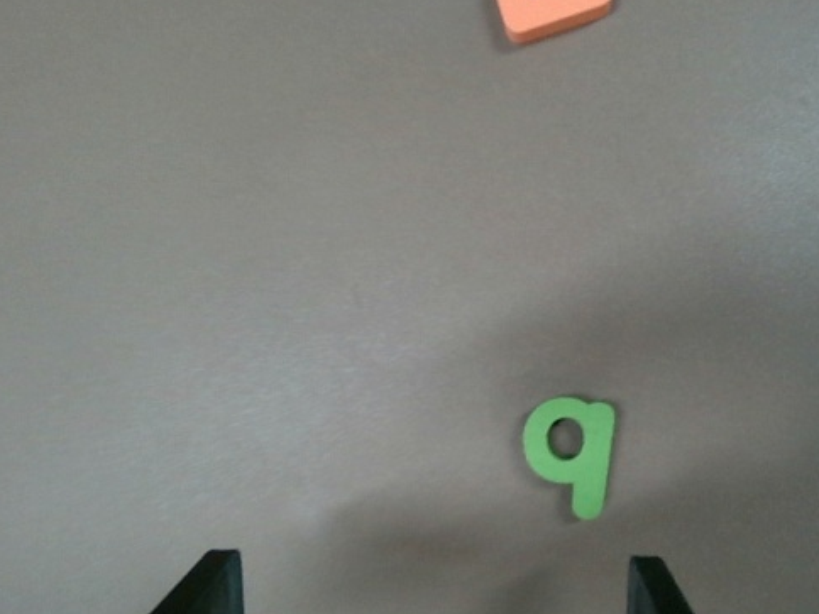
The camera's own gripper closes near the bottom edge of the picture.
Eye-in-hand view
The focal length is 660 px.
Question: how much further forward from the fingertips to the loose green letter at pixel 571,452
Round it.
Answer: approx. 1 inch

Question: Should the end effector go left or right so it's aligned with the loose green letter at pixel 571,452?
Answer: right

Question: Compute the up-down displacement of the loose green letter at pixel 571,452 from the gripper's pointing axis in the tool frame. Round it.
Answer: 1 inch up

